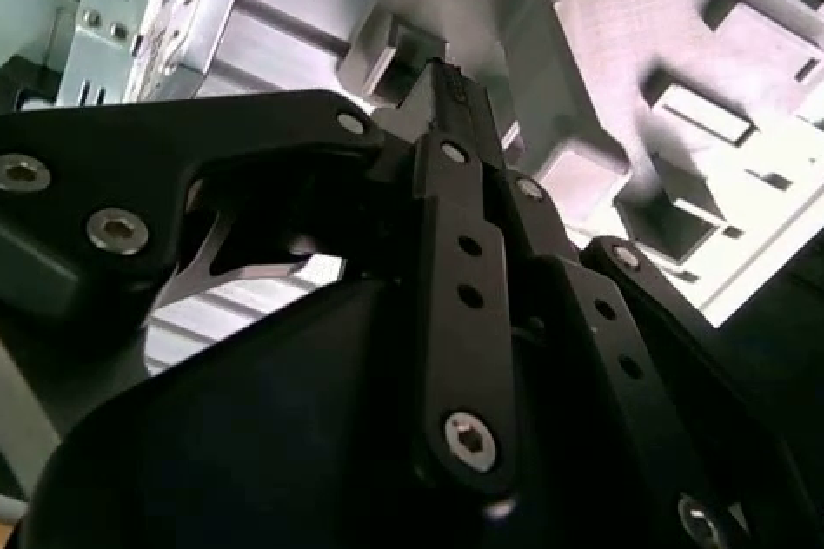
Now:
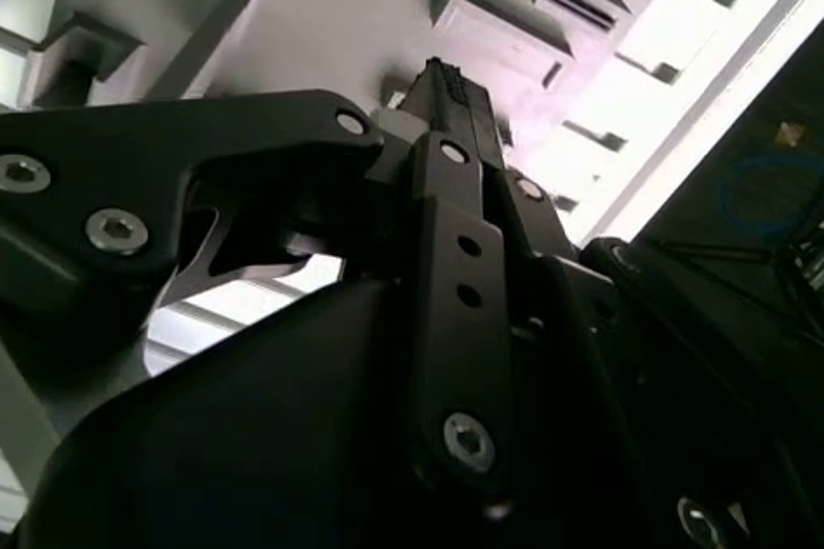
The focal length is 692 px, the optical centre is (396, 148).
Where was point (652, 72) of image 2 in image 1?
out of view
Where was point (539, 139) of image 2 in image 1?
[772, 126]
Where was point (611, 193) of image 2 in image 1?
[822, 175]
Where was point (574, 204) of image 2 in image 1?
[789, 184]
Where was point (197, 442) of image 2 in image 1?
on the gripper
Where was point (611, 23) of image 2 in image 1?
out of view
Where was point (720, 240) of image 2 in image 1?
hidden
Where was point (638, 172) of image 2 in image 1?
out of view
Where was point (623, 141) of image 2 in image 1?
out of view
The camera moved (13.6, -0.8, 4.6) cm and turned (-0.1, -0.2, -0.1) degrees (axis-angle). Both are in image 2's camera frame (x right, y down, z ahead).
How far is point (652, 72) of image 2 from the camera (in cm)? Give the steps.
Same point in image 1: out of view, so can't triangulate
Estimated depth ≈ 30.1 cm
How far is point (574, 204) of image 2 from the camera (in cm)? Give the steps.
Same point in image 1: (789, 184)
Lens distortion: small
With the camera's turn undone = (789, 184) rotated by (0.1, 0.2, 0.1) degrees = (792, 184)
Parallax in x = 792 - 574 = 218 px
Pixels from centre = 792 - 396 = 396 px
Depth = (focal length × move right - pixels from centre × move ahead) / parallax = (692 × 13.6 - 396 × 4.6) / 218 = (9411.2 - 1821.6) / 218 = 7589.6 / 218 = 34.8 cm
